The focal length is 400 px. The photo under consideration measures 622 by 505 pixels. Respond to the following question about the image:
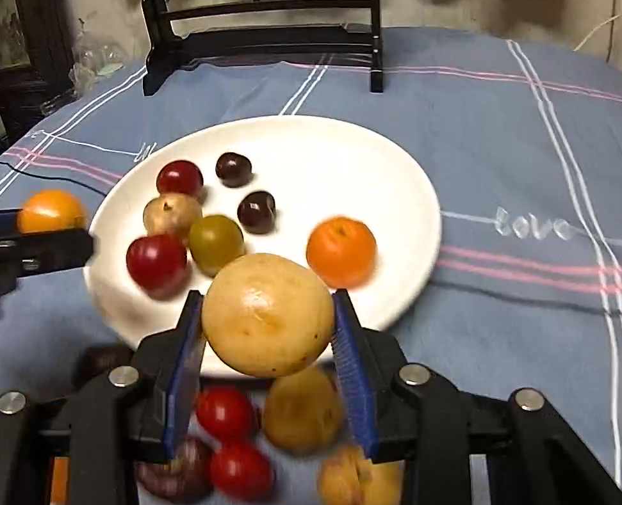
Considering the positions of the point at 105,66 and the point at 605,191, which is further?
the point at 105,66

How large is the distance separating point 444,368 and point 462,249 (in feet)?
0.316

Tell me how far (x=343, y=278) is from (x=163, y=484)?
0.155 meters

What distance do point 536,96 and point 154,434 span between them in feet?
1.683

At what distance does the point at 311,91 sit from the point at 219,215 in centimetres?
29.2

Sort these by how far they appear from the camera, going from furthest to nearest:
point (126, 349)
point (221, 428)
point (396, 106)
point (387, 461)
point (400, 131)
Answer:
point (396, 106)
point (400, 131)
point (126, 349)
point (221, 428)
point (387, 461)

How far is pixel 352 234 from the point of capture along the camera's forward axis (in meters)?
0.238

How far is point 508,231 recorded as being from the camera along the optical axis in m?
0.275

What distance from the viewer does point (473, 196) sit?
1.008 ft

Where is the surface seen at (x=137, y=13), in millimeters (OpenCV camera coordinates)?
(-638, -883, 1165)

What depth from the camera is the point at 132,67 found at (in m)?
0.576

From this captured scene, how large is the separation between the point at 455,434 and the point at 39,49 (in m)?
1.740

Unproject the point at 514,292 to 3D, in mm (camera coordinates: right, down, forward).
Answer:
(136, 30, 239)

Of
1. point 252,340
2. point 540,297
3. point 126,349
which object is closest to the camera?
point 252,340

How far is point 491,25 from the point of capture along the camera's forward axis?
35.95 inches

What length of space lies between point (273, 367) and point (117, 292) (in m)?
0.185

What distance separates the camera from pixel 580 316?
0.217 meters

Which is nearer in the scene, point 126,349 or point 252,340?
point 252,340

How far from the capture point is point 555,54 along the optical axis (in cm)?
49.6

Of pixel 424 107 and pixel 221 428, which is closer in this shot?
pixel 221 428

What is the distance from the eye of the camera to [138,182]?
0.313 meters

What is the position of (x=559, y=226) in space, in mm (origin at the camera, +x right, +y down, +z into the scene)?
(197, -13, 267)

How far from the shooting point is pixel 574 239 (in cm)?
25.5
